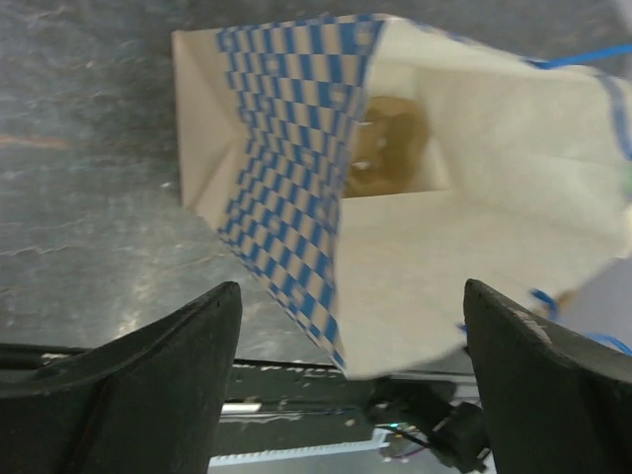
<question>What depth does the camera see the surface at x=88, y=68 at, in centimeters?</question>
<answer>Roughly 34.2 cm.</answer>
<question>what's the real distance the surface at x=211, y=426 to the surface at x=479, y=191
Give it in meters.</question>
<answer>Straight line: 0.365 m.</answer>
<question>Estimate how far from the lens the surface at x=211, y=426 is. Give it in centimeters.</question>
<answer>Maybe 12.0 cm.</answer>
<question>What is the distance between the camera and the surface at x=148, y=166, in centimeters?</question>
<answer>Maybe 38.2 cm.</answer>
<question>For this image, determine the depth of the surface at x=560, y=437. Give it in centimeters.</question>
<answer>Around 7.4 cm.</answer>
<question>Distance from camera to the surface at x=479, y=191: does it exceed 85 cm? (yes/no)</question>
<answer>no</answer>
